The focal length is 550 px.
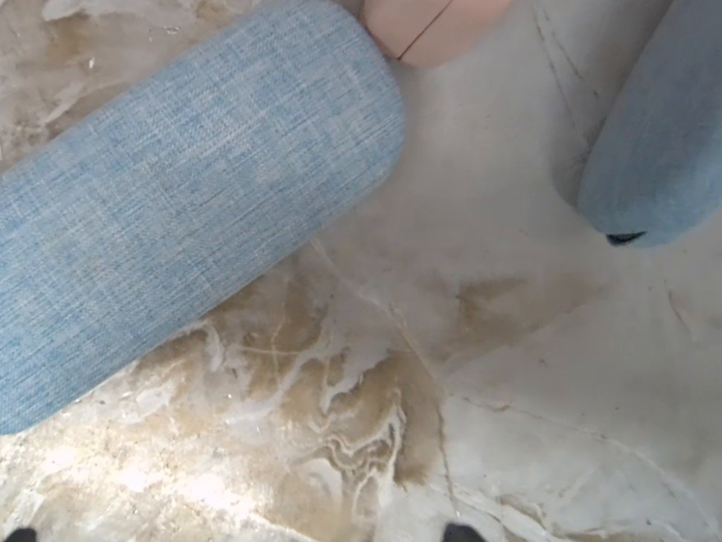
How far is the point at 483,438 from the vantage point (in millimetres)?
213

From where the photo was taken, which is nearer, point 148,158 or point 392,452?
point 148,158

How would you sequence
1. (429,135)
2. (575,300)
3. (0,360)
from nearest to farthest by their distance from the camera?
(0,360) < (429,135) < (575,300)

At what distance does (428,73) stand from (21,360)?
155 mm

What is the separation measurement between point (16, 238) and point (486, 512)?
0.588 ft

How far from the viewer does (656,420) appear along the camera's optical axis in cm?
23.2

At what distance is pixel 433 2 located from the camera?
0.140 metres

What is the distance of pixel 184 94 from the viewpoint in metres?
0.140

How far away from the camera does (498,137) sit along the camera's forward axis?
0.677 ft

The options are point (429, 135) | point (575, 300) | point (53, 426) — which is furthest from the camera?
point (575, 300)

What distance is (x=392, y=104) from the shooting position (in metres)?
0.162

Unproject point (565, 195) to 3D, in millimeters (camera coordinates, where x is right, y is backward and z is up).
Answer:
(69, -215, 25)

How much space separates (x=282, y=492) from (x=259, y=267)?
0.082 metres

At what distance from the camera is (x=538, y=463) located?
22.0cm

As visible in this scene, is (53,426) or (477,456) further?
(477,456)

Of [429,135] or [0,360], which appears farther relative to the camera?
[429,135]

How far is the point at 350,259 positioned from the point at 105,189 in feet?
0.287

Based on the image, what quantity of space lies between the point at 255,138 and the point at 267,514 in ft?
0.395

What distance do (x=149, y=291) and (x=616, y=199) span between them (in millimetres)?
140

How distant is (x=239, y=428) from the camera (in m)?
0.186

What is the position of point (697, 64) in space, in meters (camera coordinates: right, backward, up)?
(0.091, -0.176, 0.054)

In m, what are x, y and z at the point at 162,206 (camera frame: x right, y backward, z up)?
(-0.053, -0.138, 0.016)

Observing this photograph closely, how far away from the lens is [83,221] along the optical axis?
132 mm
